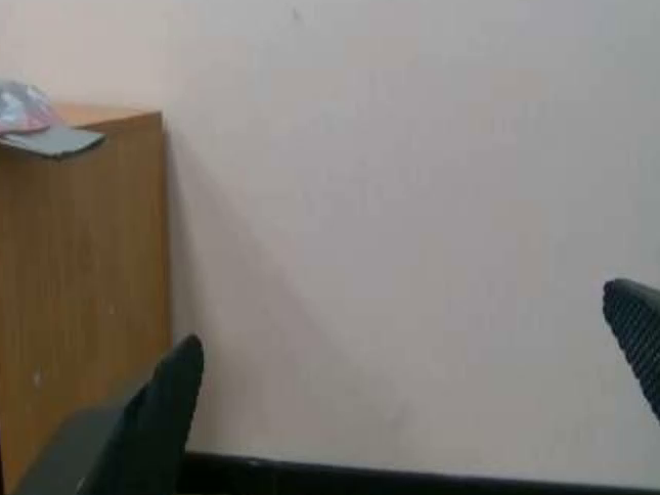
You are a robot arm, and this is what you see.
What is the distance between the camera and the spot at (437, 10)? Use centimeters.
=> ~61.4 cm.
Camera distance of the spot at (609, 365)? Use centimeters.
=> ~67.8 cm.
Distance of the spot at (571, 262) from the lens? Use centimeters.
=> ~65.6 cm.
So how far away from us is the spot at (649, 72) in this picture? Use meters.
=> ~0.596 m.
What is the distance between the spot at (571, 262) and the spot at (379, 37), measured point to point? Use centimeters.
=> ~34.7 cm.
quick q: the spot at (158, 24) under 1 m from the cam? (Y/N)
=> Y.
